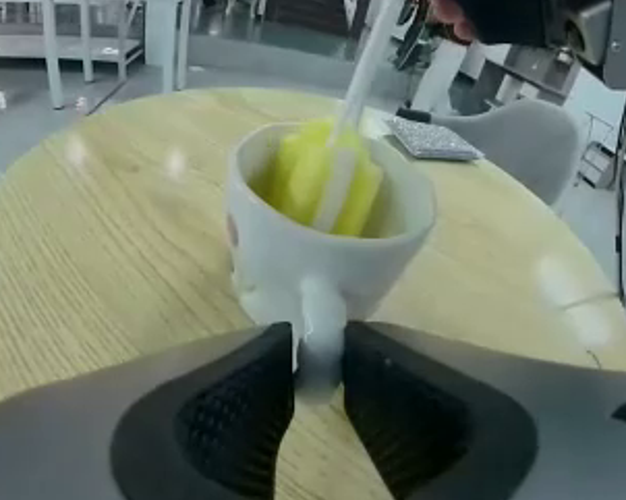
Query: 62cm — is pixel 146,115 closer than that to the camera?
Result: Yes.
Query: Any round wooden table in view?
Result: Yes.
Query: Along the viewing direction, how far away is pixel 423,162?
Result: 37.4cm, roughly.
